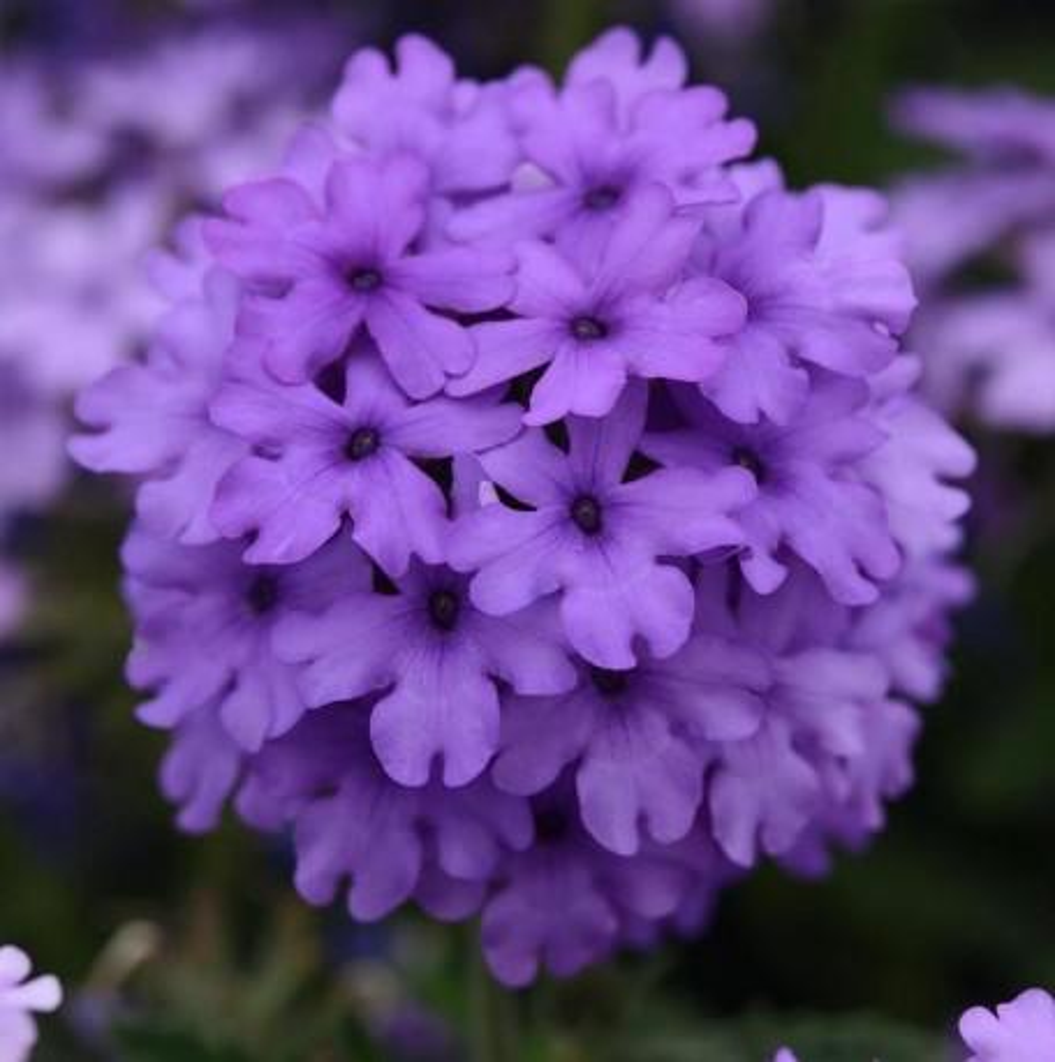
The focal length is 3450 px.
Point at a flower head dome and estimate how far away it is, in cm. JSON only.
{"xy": [533, 503], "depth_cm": 22.5}
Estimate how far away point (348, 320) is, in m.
0.231
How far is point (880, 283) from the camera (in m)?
0.237
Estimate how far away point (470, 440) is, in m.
0.225
